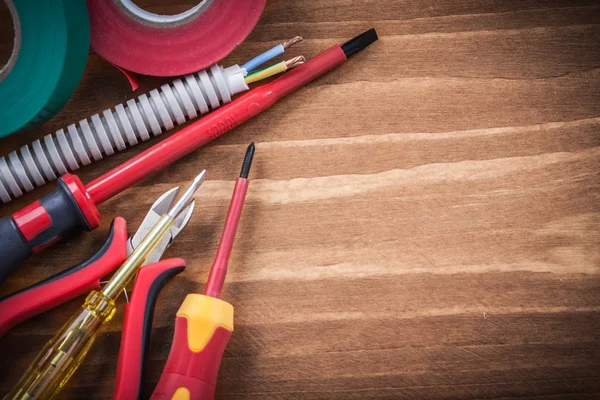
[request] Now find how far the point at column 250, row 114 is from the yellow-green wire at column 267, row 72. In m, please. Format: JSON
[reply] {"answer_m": 0.02}
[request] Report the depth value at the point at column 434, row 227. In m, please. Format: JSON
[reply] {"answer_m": 0.36}
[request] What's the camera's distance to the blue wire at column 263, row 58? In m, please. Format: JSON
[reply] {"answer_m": 0.37}
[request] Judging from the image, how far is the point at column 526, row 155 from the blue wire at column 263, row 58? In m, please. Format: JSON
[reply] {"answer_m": 0.12}
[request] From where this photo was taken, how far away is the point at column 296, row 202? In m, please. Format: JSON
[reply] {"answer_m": 0.37}
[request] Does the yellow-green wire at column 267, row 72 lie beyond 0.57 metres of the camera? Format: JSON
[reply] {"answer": false}
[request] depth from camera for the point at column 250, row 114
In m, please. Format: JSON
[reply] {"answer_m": 0.36}
